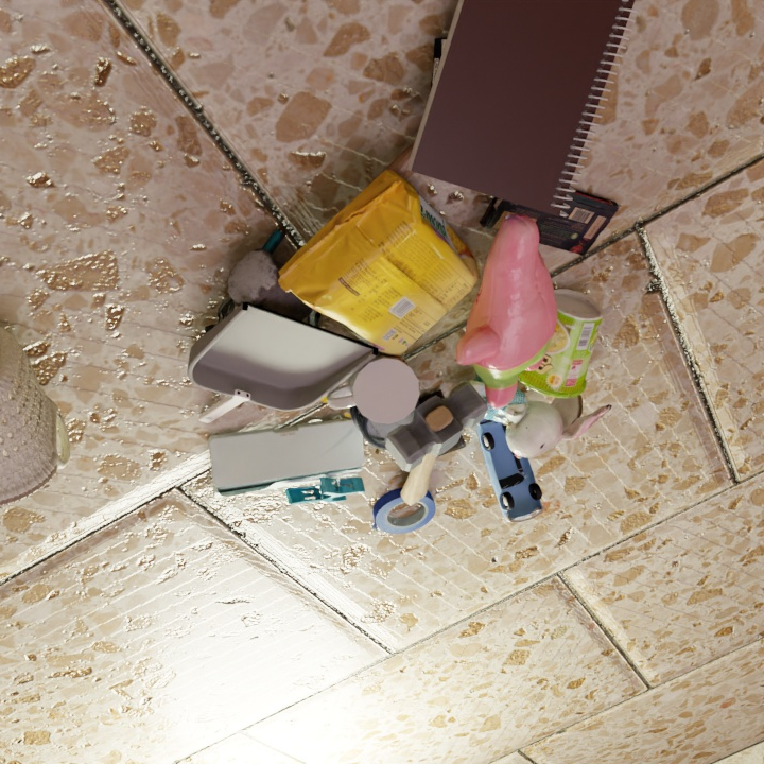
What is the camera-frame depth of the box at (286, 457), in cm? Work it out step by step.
Edge pixels: (210, 466), (364, 446)
Physical size across the line of sight ≈ 20.2 cm
Size in the image = √((364 − 210)² + (466 − 446)²) = 155 px
Focal length ≈ 970 px
Depth = focal length × physical size / size in the image = 970 × 20.2 / 155 = 126.4 cm
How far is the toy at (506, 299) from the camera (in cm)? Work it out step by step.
Edge pixels: (538, 236), (485, 396)
Physical size across the line of sight ≈ 18.5 cm
Size in the image = √((538 − 485)² + (396 − 236)²) = 169 px
Depth = focal length × physical size / size in the image = 970 × 18.5 / 169 = 106.2 cm
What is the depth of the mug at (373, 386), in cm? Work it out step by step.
Edge pixels: (329, 395), (419, 395)
Physical size across the line of sight ≈ 10.5 cm
Size in the image = 419 − 329 = 90 px
Depth = focal length × physical size / size in the image = 970 × 10.5 / 90 = 113.2 cm
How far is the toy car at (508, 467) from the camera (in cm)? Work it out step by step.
Edge pixels: (489, 420), (528, 518)
Physical size across the line of sight ≈ 14.4 cm
Size in the image = √((528 − 489)² + (518 − 420)²) = 105 px
Depth = focal length × physical size / size in the image = 970 × 14.4 / 105 = 133.0 cm
